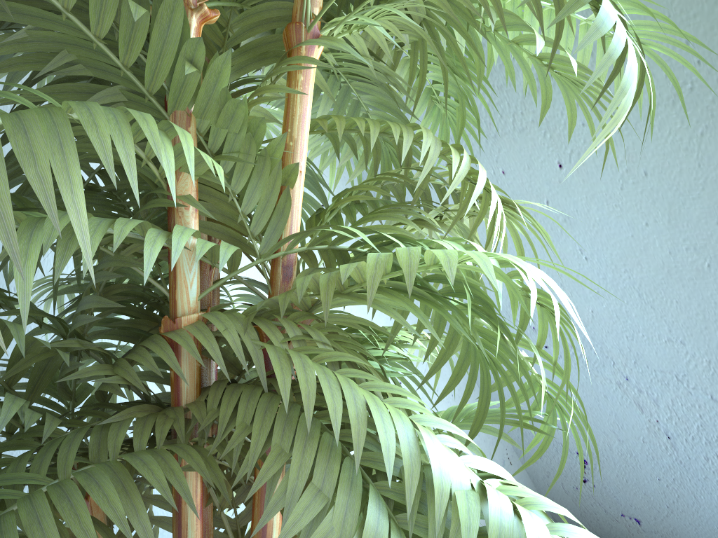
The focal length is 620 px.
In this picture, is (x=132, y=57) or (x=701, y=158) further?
(x=701, y=158)

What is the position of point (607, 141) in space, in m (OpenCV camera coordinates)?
(0.26, -0.13, 0.64)

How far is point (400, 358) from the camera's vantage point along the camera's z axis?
73 cm

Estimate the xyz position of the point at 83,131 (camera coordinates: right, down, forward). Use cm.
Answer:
(-21, -10, 47)

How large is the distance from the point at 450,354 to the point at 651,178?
853 millimetres

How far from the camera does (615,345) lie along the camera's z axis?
1.62 meters

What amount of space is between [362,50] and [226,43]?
142 millimetres

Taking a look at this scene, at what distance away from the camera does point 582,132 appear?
1305 mm

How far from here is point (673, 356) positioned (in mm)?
1509

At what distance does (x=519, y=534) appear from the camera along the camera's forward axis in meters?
0.37

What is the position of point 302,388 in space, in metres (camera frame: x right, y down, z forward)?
(-0.04, 0.08, 0.41)

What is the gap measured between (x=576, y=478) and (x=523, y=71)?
1.82m

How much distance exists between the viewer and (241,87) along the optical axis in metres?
1.73

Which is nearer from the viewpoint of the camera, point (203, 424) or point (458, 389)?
point (203, 424)

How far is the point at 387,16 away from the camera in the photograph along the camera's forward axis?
1.98 feet

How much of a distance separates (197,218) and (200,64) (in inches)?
4.7

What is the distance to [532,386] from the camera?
51 centimetres

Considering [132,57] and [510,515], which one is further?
[132,57]

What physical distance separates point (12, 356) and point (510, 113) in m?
1.19

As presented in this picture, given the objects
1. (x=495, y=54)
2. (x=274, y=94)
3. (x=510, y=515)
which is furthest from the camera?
(x=495, y=54)

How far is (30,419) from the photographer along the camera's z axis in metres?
0.42

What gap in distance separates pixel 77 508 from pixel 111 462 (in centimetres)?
7

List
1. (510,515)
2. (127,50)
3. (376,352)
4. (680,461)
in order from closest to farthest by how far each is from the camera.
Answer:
(510,515)
(127,50)
(376,352)
(680,461)
